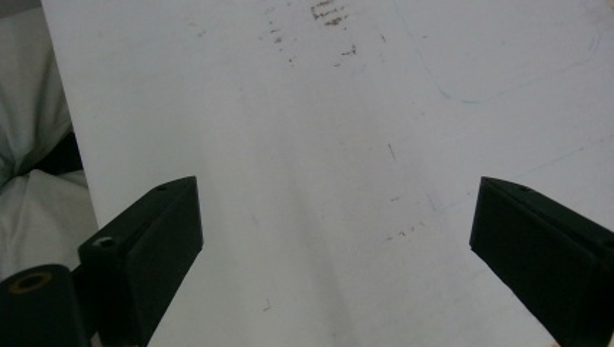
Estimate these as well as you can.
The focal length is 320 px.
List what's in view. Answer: White surface, black gripper fingers, greyish fabric, dark scuff marks
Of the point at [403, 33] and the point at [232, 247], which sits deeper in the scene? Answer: The point at [403, 33]
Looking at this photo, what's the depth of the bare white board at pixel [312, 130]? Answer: 26 centimeters
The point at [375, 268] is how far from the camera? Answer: 24 centimeters
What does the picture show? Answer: Two black gripper fingers are held open over a scuffed, mostly empty white surface.
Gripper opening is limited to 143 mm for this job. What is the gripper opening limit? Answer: 143 mm
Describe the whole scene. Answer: A pale white surface with dark scuffs and faint lines fills most of the view. Black gripper fingers reach in from the lower left and lower right, with nothing between them but the surface. Greyish fabric is visible past the surface's left edge.
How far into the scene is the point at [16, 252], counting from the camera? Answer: 33 centimeters
